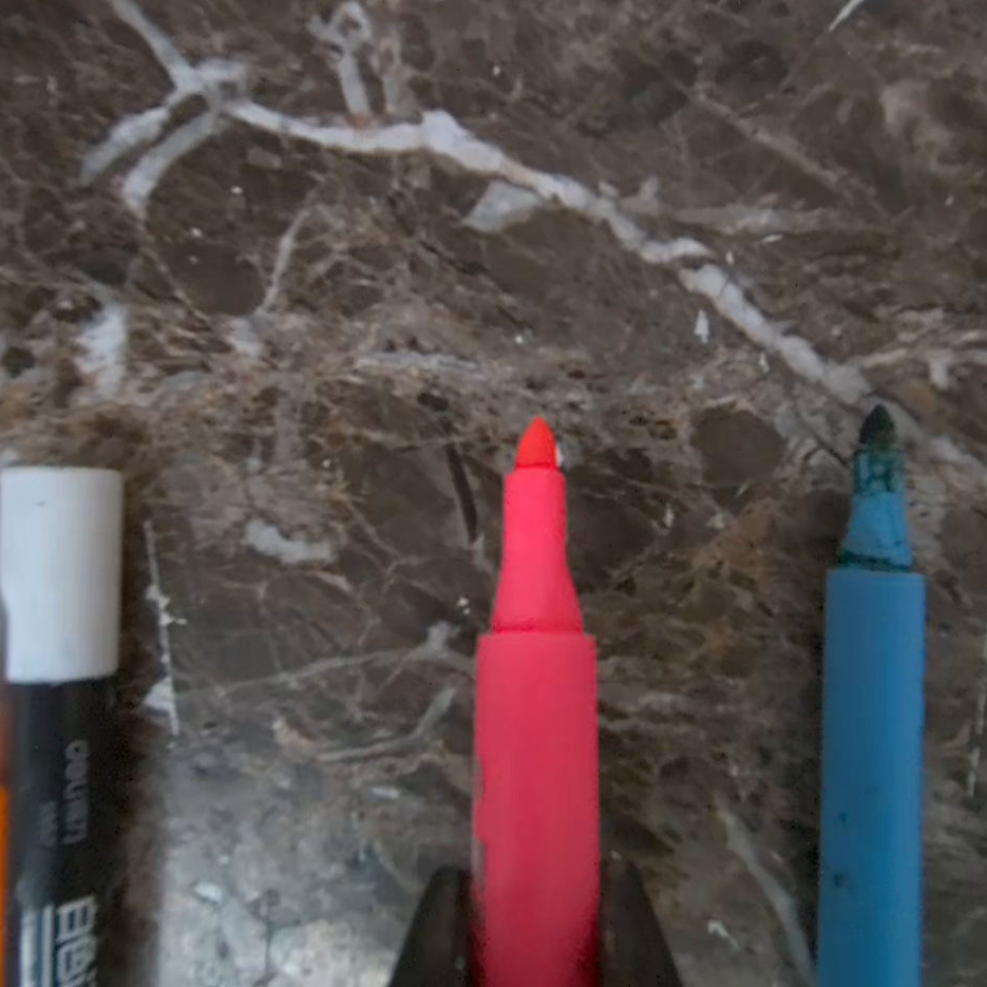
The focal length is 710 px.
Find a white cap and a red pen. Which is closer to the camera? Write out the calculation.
White cap: pixel (55, 504), depth ≈ 11.2 cm
Red pen: pixel (533, 662), depth ≈ 8.5 cm
Depths: 8.5 < 11.2
Answer: red pen
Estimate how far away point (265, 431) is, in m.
0.126
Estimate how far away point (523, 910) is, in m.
0.080
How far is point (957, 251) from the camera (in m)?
0.129
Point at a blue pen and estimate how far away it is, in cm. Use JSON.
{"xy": [871, 759], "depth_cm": 11.0}
